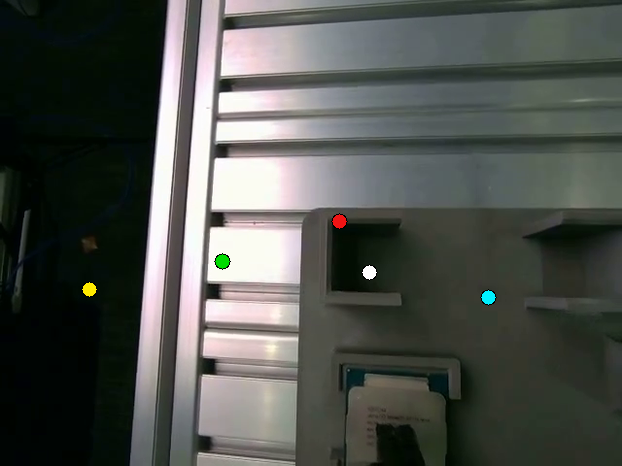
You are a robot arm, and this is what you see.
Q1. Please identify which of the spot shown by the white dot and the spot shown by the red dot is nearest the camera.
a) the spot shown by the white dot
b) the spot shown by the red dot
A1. b) the spot shown by the red dot

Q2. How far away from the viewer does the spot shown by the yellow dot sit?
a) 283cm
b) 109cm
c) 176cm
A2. b) 109cm

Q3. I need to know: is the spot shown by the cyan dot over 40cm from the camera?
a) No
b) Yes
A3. a) No

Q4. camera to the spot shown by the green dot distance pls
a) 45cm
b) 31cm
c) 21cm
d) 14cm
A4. c) 21cm

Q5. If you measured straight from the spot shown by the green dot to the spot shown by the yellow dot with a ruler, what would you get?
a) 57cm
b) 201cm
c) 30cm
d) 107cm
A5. d) 107cm

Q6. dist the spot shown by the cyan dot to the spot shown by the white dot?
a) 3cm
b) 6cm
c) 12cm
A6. b) 6cm

